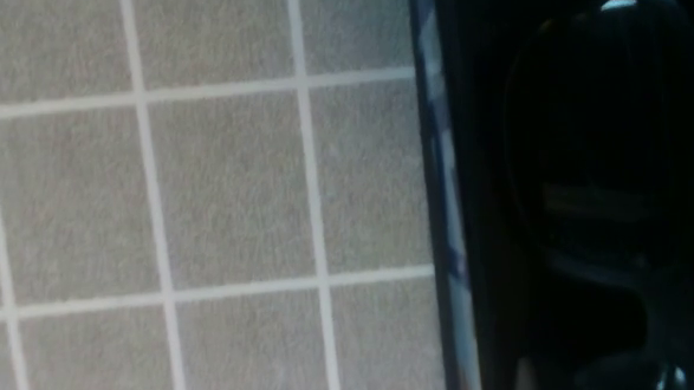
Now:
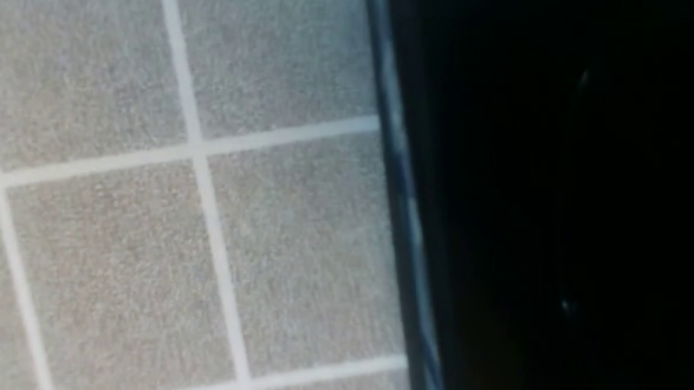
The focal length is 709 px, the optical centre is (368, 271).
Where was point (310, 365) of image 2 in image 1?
[377, 267]
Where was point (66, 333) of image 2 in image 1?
[184, 227]
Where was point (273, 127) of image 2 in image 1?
[363, 67]
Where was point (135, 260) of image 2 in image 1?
[245, 171]
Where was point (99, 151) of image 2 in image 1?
[224, 80]
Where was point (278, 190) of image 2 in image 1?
[363, 120]
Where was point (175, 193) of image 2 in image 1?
[280, 117]
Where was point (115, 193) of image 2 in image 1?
[234, 113]
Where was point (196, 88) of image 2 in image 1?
[305, 33]
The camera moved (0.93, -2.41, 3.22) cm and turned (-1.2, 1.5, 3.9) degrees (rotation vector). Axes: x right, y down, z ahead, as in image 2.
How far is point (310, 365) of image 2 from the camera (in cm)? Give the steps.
Match in image 1: (377, 267)
Lens distortion: small
Corrected for the turn = (377, 267) rotated by (1.2, -1.5, -3.9) degrees = (358, 252)
Parallax in y = 252 - 365 = -113 px
Pixels from centre = 252 - 271 = -19 px
Depth = (focal length * move down - pixels from centre * move ahead) / parallax = (709 * (-2.41) - (-19) * 3.22) / (-113) = (-1708.69 - (-61.18)) / (-113) = -1647.51 / (-113) = 14.6 cm
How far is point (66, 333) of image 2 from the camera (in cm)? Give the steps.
Match in image 1: (184, 227)
Lens distortion: small
Corrected for the turn = (184, 227) rotated by (1.2, -1.5, -3.9) degrees = (161, 225)
Parallax in y = 225 - 333 = -108 px
Pixels from centre = 225 - 271 = -46 px
Depth = (focal length * move down - pixels from centre * move ahead) / parallax = (709 * (-2.41) - (-46) * 3.22) / (-108) = (-1708.69 - (-148.12)) / (-108) = -1560.57 / (-108) = 14.4 cm
